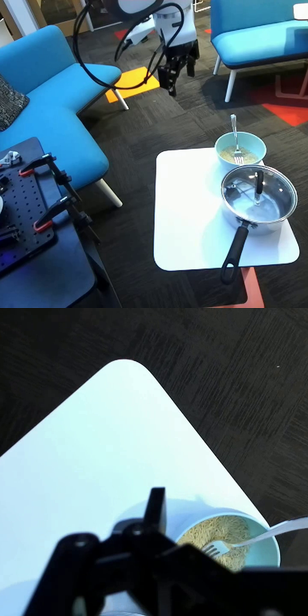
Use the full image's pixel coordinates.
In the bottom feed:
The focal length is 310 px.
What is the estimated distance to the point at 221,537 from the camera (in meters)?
0.437

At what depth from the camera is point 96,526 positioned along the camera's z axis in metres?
0.448

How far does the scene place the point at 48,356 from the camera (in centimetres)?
101.1

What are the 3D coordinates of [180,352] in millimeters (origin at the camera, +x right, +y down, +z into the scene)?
(89, -362, 1032)

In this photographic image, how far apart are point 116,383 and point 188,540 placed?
0.743ft

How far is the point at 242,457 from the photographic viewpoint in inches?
44.70

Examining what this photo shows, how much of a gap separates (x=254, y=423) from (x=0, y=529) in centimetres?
90.1

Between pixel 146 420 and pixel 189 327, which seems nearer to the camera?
pixel 146 420

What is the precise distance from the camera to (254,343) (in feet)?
3.409

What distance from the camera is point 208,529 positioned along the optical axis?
16.76 inches

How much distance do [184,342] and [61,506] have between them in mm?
772

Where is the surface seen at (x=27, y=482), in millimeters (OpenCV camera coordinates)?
(-162, 27, 430)

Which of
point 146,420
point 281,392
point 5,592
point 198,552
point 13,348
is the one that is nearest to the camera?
point 198,552

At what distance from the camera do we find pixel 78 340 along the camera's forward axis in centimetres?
100.4

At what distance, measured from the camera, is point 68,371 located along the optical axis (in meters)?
1.025

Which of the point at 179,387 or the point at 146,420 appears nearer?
the point at 146,420

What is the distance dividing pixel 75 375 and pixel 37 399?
5.56 inches
